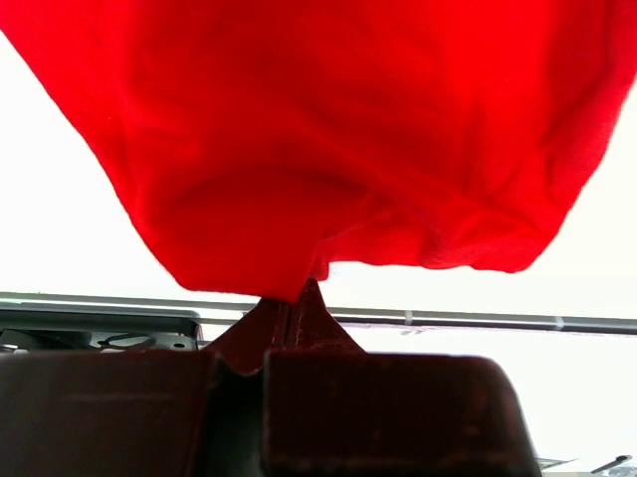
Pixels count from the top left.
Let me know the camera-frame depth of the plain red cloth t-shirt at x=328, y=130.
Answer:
~0.114 metres
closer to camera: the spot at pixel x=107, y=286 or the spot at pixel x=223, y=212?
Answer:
The spot at pixel x=223, y=212
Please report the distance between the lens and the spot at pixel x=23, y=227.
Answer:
~0.150 metres
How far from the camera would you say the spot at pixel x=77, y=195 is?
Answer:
~0.138 metres
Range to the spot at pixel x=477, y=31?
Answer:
~0.095 metres
